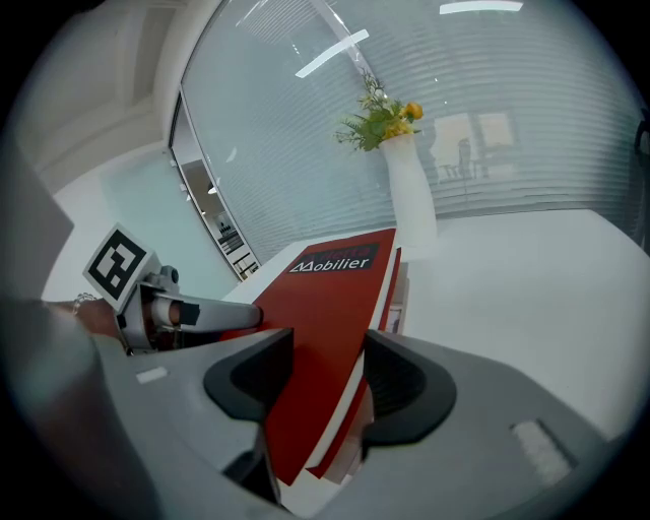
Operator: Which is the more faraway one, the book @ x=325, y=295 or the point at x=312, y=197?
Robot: point at x=312, y=197
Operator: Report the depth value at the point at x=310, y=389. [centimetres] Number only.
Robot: 8.6
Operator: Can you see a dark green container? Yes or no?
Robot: no
